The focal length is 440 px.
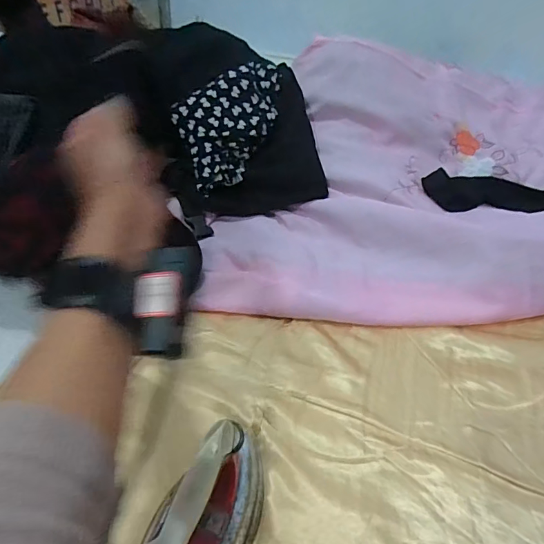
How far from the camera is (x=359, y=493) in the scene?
1.441 feet

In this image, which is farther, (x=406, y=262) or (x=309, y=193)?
(x=309, y=193)

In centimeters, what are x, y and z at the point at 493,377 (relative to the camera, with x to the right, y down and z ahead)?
(28.0, 13.4, 55.7)

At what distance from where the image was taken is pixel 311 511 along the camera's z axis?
0.432 metres

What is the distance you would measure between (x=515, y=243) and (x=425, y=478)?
38.4 centimetres

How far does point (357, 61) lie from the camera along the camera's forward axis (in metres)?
0.806

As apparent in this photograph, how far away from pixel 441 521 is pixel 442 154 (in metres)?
0.662

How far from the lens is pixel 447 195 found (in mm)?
798

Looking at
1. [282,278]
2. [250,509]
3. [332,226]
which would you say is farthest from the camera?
[332,226]

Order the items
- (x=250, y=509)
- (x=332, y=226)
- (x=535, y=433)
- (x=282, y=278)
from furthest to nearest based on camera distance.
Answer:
(x=332, y=226) → (x=282, y=278) → (x=535, y=433) → (x=250, y=509)

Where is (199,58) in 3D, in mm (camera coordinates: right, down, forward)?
(-151, -442, 910)

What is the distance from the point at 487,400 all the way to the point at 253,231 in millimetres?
431

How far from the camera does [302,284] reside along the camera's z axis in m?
0.665

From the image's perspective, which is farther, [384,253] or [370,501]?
[384,253]

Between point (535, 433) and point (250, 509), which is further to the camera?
point (535, 433)

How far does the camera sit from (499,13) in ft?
5.169

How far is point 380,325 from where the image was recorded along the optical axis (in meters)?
0.624

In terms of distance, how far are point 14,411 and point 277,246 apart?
53.7 centimetres

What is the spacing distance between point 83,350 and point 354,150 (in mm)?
696

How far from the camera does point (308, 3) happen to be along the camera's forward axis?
1.741 meters

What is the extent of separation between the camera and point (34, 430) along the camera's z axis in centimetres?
22.4

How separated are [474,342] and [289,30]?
1630mm

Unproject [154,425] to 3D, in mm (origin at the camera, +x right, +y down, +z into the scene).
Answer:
(-130, 170, 487)
